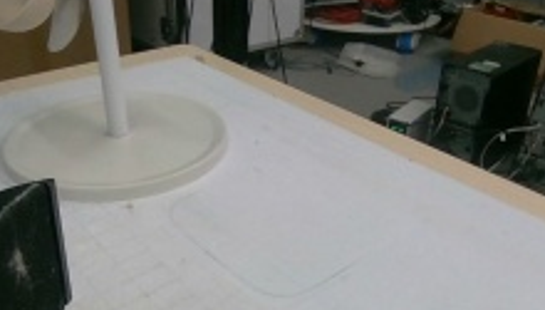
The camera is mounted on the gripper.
Input: Compute the depth of the surface at (x=338, y=207) in camera coordinates. Give it in inches. Leave out the unit.
Output: 17.3
Input: Compute the depth of the surface at (x=409, y=288) in camera coordinates. Give it in inches. Leave out the unit.
Output: 14.0
Input: Compute the depth of the surface at (x=422, y=177) in camera coordinates. Give it in inches. Leave out the unit.
Output: 19.1
Input: Compute the depth of the surface at (x=271, y=212) in camera coordinates. Give it in inches. Leave out the unit.
Output: 16.9
Input: Compute the depth of the surface at (x=504, y=120) in camera coordinates. Give it in inches. Leave out the unit.
Output: 68.9
Input: Compute the depth of the surface at (x=194, y=286) in camera coordinates. Give it in inches. Leave out the unit.
Output: 13.8
Input: Range to the surface at (x=516, y=234), in inches? Leave out the unit.
Output: 16.3
Input: Can you estimate how far the surface at (x=504, y=120) is from the surface at (x=194, y=286), in inches? Leave out the unit.
Output: 63.8
